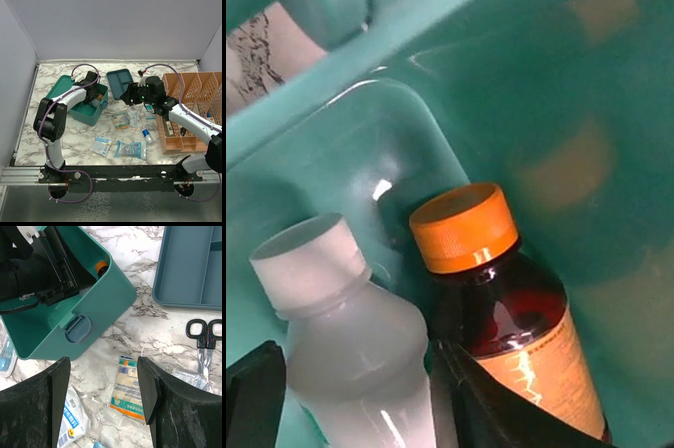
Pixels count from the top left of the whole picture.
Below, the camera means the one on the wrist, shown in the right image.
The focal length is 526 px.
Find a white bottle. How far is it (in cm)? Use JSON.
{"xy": [351, 414], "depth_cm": 14.1}
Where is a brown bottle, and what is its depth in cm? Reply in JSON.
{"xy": [518, 326], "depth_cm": 14.4}
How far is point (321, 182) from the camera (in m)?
0.166
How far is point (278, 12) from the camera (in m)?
0.150
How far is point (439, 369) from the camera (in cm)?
13.0
